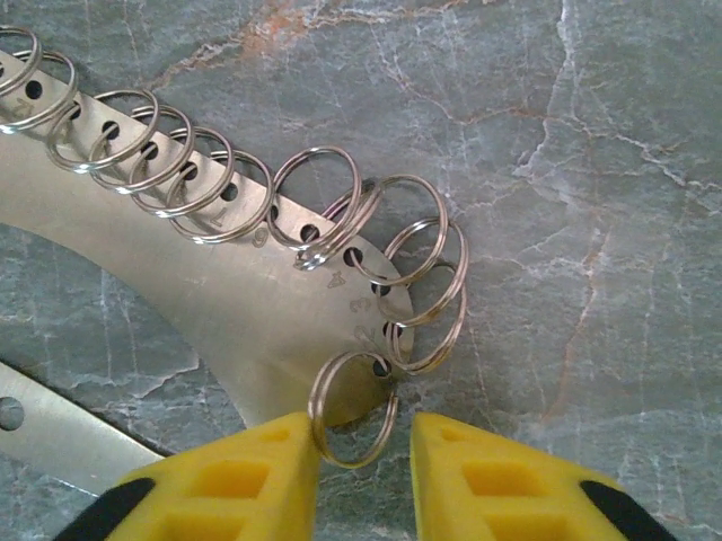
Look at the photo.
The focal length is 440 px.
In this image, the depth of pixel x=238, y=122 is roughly 9.7 centimeters.
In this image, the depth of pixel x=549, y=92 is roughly 9.1 centimeters.
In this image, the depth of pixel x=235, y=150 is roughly 9.7 centimeters.
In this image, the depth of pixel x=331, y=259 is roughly 9.5 centimeters.
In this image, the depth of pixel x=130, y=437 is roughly 10.1 centimeters.
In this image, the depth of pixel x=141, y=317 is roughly 10.0 centimeters.
